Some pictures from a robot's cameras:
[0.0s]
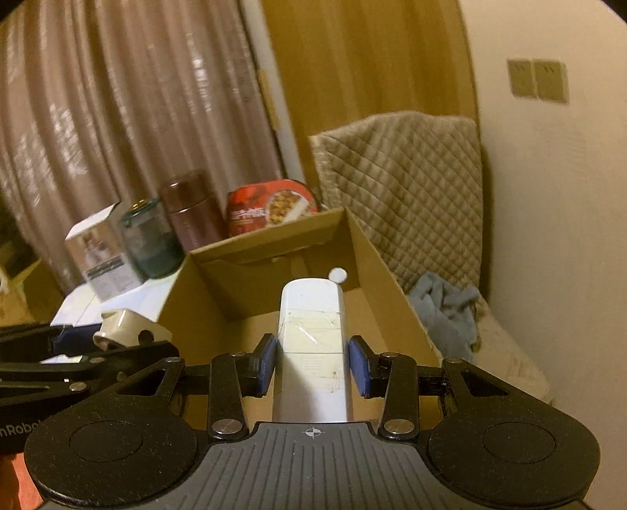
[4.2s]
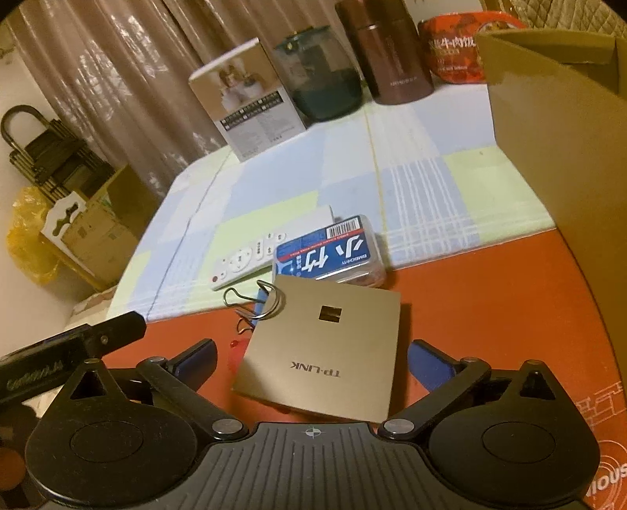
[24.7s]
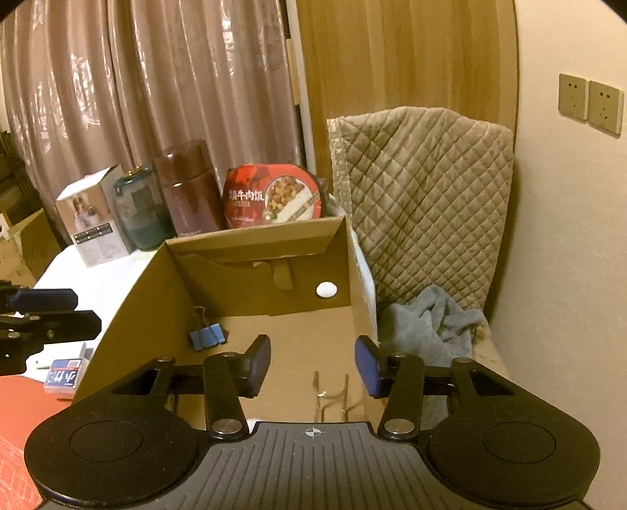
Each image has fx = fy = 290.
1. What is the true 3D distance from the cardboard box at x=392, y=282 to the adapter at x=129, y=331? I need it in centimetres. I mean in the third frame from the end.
18.4
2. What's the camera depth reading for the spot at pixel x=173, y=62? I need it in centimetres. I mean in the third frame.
103.0
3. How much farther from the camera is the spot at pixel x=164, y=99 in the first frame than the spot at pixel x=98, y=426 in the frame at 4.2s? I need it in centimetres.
107.8
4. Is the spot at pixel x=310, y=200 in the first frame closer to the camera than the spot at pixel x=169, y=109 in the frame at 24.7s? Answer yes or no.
yes
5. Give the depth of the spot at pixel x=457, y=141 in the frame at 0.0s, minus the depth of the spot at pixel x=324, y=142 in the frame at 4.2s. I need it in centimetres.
17.6
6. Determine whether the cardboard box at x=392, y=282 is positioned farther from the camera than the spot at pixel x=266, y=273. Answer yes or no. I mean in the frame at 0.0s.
no
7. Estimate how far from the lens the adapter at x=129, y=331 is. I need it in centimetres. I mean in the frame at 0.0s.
12.8
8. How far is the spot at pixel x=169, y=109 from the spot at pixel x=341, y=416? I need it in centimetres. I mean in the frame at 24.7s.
148.4
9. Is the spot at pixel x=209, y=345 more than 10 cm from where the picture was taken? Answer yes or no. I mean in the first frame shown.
yes
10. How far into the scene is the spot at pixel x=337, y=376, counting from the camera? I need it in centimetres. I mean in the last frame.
29.7
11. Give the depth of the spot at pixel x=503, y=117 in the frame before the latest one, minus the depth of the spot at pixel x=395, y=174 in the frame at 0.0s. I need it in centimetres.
-40.5
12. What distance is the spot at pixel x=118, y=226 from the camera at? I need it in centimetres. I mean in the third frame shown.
51.9
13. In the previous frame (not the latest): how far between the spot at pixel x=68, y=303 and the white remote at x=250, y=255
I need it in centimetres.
158.6
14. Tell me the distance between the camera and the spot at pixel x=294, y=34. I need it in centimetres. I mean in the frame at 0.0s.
47.1
